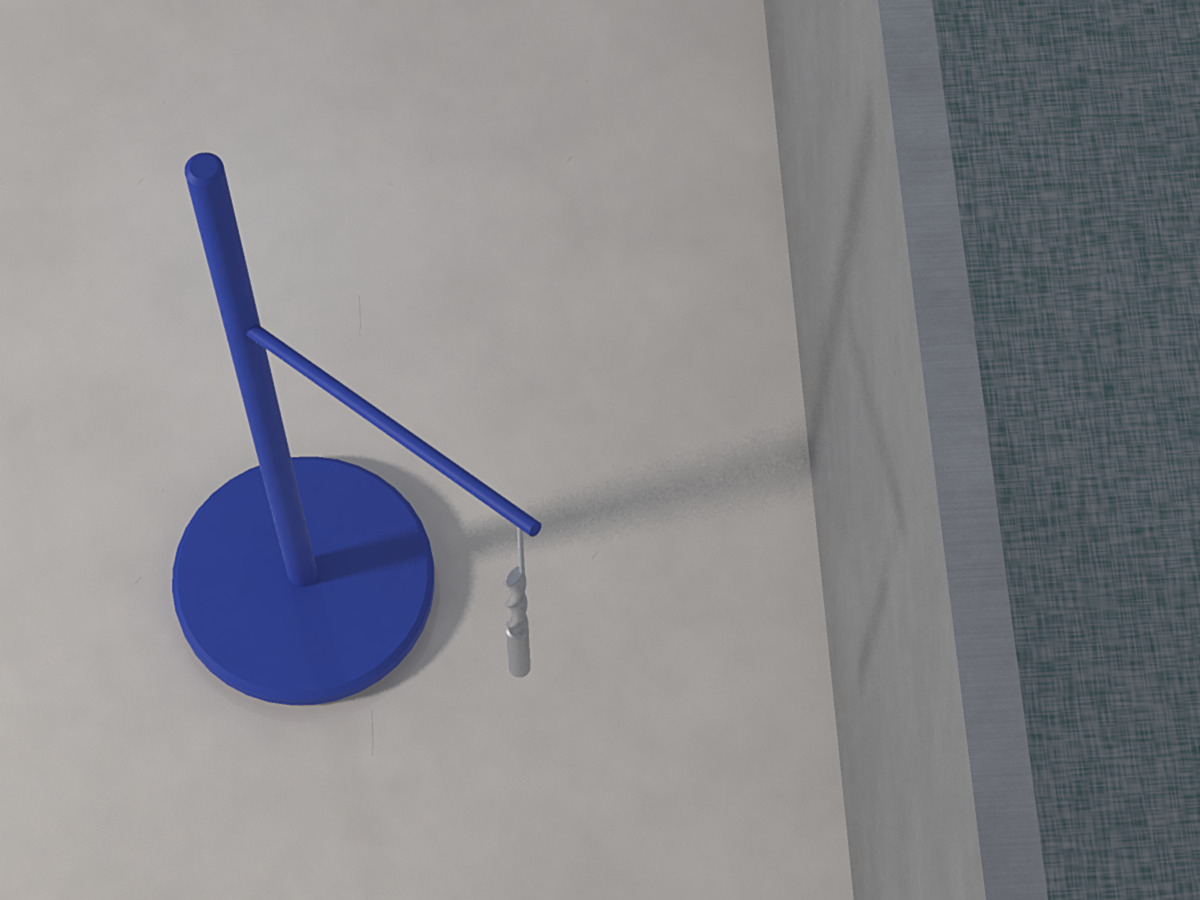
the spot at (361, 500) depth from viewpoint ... 1.4 m
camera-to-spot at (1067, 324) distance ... 2.2 m
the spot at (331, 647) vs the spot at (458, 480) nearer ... the spot at (458, 480)
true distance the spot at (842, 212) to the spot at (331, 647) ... 0.3 m
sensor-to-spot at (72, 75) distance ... 1.5 m
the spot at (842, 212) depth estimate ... 1.2 m
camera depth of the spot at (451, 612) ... 1.3 m
